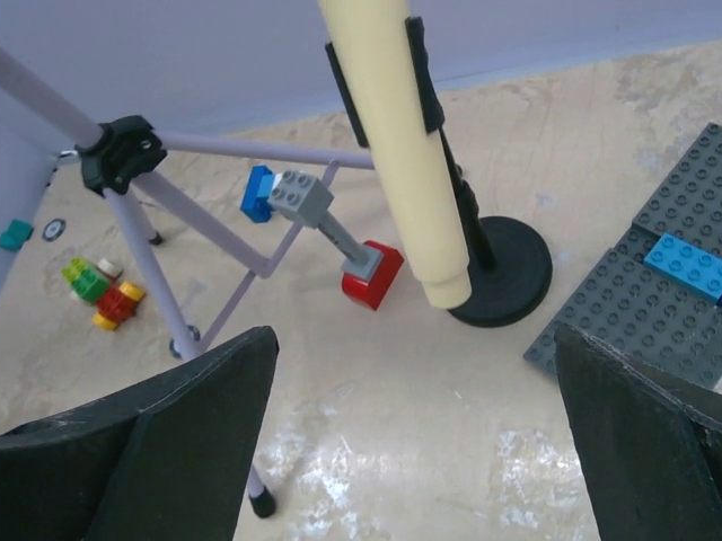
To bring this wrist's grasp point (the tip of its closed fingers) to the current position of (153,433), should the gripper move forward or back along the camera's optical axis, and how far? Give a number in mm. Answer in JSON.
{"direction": "back", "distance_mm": 62}

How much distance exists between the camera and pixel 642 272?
39.1 cm

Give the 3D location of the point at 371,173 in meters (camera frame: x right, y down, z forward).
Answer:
(0.014, -0.116, 0.590)

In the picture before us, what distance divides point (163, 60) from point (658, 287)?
65.4 cm

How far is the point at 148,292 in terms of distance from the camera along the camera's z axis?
2.120 feet

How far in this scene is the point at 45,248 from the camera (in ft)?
2.534

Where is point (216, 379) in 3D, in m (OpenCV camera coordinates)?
(-0.031, 0.024, 0.109)

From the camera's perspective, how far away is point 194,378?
0.341 feet

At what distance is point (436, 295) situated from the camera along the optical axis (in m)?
0.253

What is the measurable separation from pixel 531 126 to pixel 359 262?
0.252 metres

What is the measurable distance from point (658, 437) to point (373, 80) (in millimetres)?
160

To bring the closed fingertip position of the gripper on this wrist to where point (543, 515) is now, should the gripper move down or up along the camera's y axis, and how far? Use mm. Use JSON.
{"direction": "down", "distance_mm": 163}

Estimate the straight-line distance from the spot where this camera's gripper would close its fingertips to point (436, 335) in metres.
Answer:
0.326

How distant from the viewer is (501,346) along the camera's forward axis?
435 millimetres

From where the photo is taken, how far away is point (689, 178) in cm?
41.1

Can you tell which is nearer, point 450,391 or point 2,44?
point 450,391

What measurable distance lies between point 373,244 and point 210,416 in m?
0.404

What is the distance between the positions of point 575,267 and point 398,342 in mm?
183

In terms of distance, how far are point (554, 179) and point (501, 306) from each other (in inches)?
6.08

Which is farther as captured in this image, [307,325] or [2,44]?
[2,44]

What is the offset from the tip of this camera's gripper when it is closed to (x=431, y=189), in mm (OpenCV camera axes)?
(17, -64, 72)

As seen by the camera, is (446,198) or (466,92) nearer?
(446,198)

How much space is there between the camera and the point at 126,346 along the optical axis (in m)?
0.618

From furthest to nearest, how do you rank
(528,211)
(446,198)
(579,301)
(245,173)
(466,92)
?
1. (245,173)
2. (466,92)
3. (528,211)
4. (579,301)
5. (446,198)

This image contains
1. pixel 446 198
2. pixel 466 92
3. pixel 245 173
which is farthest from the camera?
pixel 245 173

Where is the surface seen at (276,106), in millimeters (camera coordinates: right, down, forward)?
(-114, -227, 698)

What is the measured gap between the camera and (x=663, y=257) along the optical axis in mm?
381
